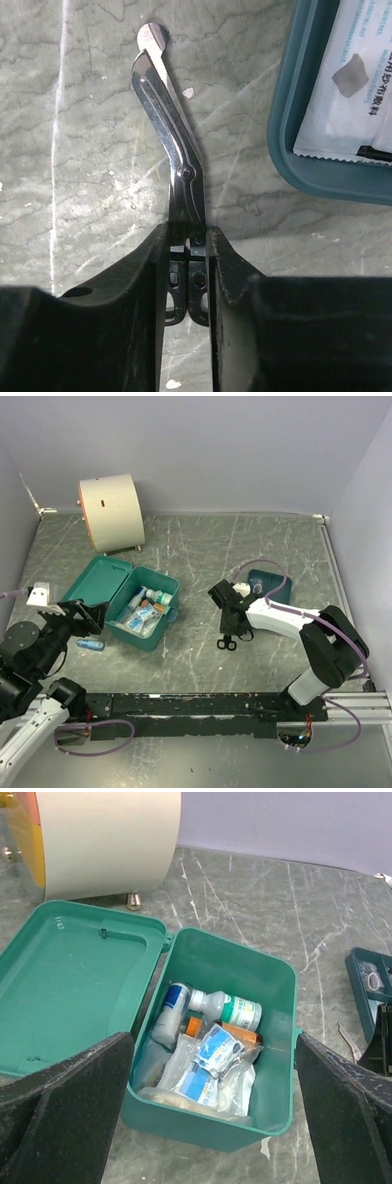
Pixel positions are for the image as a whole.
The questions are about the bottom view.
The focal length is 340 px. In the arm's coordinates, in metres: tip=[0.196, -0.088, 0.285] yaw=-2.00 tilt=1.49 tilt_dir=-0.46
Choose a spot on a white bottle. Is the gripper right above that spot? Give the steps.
White bottle: pixel (229, 1007)
Going straight down, the gripper lands at: (140, 1154)
Offset right in the picture ≈ 0.084 m
Offset up in the picture ≈ 0.180 m
Picture right, in the arm's axes = (cos(yaw), sin(yaw)) = (cos(-2.00), sin(-2.00)) = (-0.416, -0.909)
Picture up, in the arm's axes = (-sin(yaw), cos(yaw)) = (0.909, -0.416)
Move = offset right × picture right + offset up × picture up = 0.084 × (-0.416, -0.909) + 0.180 × (0.909, -0.416) = (0.129, -0.151) m
New position = tip + move = (0.196, -0.088) + (0.129, -0.151) = (0.325, -0.239) m
Distance to move = √(0.129² + (-0.151)²) = 0.199 m
Lined up (within 0.02 m)? 0.199 ≥ 0.02, so no
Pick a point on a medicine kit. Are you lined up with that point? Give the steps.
Medicine kit: pixel (202, 1121)
Going straight down, the gripper lands at: (140, 1154)
Offset right in the picture ≈ 0.038 m
Offset up in the picture ≈ 0.012 m
Picture right, in the arm's axes = (cos(yaw), sin(yaw)) = (cos(-2.00), sin(-2.00)) = (-0.416, -0.909)
Picture up, in the arm's axes = (-sin(yaw), cos(yaw)) = (0.909, -0.416)
Move = offset right × picture right + offset up × picture up = 0.038 × (-0.416, -0.909) + 0.012 × (0.909, -0.416) = (-0.005, -0.040) m
New position = tip + move = (0.196, -0.088) + (-0.005, -0.040) = (0.191, -0.128) m
Distance to move = √((-0.005)² + (-0.040)²) = 0.040 m
Lined up (within 0.02 m)? 0.040 ≥ 0.02, so no
